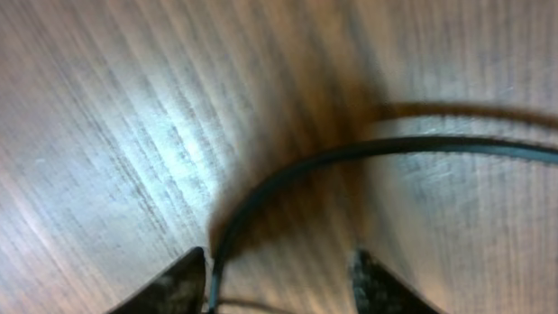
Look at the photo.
The point at (318, 98) and the point at (114, 283): which is further from the camera?
=> point at (114, 283)
Give the depth of the point at (292, 194) relative to the camera. (in inches) Digits only.
=> 3.4
Depth estimate for the point at (82, 89), please. (in inches) Digits only.
=> 3.2
What's the difference between how far the point at (103, 266) is and how far the point at (445, 121) is from the camera in inches? Digits only.
=> 1.4
how about the point at (456, 122), is it farther than 2 in from the camera
=> yes
